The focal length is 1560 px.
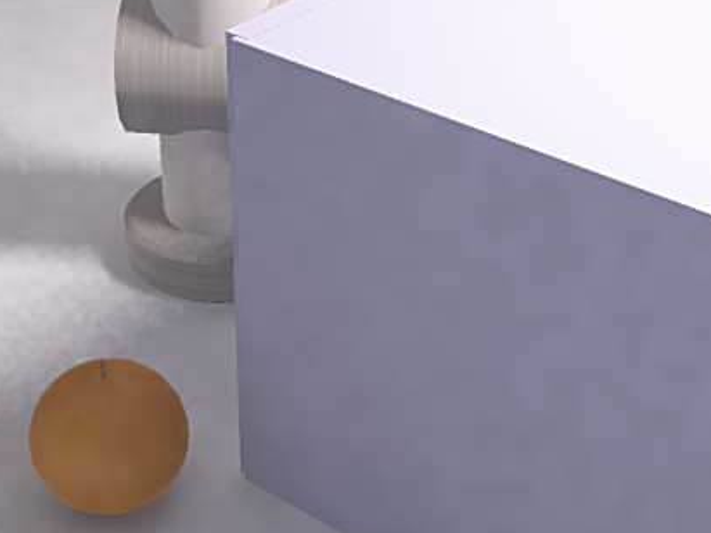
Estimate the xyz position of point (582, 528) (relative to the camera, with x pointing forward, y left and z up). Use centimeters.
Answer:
(69.9, -10.1, -11.7)

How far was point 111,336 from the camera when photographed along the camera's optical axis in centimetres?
95.6

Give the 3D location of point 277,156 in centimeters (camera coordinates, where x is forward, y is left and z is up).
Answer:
(71.9, 3.6, 5.1)

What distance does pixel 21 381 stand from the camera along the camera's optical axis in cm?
91.8

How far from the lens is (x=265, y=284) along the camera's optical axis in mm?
765

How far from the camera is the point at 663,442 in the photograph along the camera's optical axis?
64.6 centimetres

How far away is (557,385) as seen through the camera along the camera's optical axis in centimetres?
67.0

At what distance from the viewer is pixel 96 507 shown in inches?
31.26

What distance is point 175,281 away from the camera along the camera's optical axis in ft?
3.22

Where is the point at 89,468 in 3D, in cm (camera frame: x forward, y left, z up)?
(77.8, 13.2, -10.0)

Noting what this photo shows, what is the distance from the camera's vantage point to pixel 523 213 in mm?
640

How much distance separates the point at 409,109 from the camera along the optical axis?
65.5cm
